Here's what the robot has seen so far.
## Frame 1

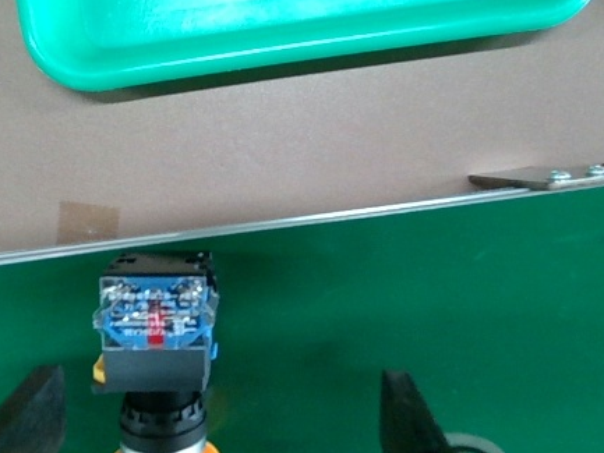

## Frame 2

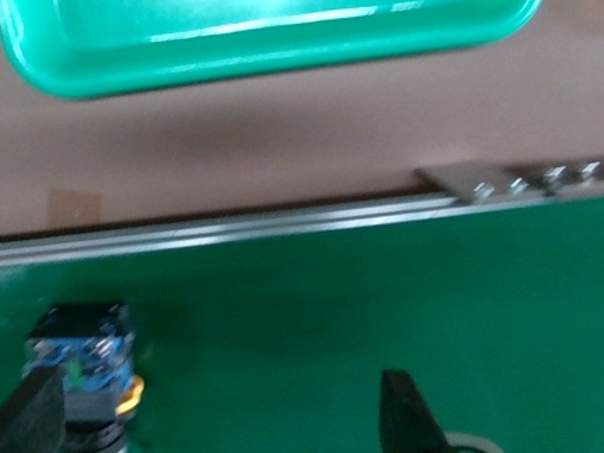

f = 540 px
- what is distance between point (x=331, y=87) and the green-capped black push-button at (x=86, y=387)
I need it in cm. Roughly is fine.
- About 18 centimetres.
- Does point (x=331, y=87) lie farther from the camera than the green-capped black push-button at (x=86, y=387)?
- Yep.
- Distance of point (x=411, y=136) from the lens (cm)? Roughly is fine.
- About 29 centimetres.
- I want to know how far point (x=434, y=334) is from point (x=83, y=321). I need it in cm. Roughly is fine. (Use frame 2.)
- About 15 centimetres.
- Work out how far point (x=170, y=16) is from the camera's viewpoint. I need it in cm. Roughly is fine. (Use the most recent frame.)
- About 26 centimetres.
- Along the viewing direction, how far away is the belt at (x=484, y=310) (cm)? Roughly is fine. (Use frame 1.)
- About 20 centimetres.
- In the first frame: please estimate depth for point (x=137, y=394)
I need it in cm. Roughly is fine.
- About 16 centimetres.
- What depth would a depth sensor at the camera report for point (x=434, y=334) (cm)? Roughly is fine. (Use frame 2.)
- About 25 centimetres.
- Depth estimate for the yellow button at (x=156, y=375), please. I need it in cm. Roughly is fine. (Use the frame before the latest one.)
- About 15 centimetres.
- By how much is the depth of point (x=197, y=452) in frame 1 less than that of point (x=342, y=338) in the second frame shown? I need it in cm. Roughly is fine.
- 8 centimetres.
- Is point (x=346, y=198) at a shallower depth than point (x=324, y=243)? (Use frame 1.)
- Nope.
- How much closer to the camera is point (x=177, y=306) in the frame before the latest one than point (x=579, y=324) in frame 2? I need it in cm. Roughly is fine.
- 10 centimetres.
